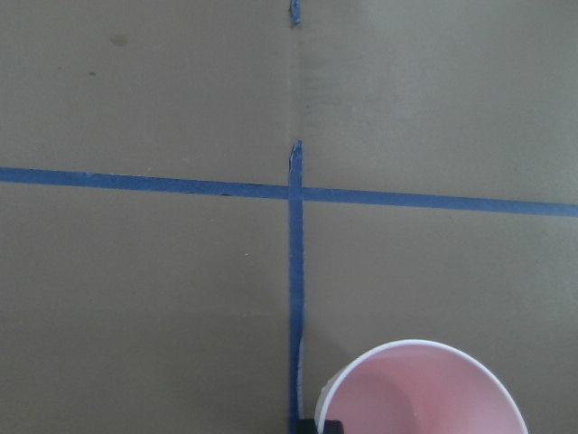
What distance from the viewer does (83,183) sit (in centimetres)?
26.3

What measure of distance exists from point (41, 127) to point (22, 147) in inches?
0.70

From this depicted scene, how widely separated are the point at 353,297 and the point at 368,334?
2.4cm

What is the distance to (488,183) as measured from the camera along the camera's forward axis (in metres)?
0.317

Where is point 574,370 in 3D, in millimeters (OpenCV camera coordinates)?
(190, 100, 278)

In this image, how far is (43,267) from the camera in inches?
9.54

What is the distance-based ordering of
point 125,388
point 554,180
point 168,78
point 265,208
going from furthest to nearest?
point 554,180, point 168,78, point 265,208, point 125,388

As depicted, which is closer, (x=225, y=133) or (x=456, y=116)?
(x=225, y=133)

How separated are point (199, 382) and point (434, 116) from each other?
25.6 cm

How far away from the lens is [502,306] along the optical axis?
0.285 meters

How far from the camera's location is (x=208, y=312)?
25.0cm

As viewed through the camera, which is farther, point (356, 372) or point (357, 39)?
point (357, 39)

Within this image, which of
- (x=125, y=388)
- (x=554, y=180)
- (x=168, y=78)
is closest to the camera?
(x=125, y=388)

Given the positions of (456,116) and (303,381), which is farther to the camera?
(456,116)

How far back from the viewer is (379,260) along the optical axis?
0.920 feet

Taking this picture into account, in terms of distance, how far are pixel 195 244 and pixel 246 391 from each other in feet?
0.301

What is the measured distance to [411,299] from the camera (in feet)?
0.902

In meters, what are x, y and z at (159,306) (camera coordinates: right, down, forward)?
(-0.076, 0.051, 0.246)

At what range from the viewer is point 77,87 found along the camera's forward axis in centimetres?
28.4

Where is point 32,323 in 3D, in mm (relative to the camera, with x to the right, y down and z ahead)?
(-142, 57, 232)

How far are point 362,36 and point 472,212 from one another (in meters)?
0.167

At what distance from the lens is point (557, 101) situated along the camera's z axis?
0.358 m

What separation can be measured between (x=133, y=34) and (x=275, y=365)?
251mm
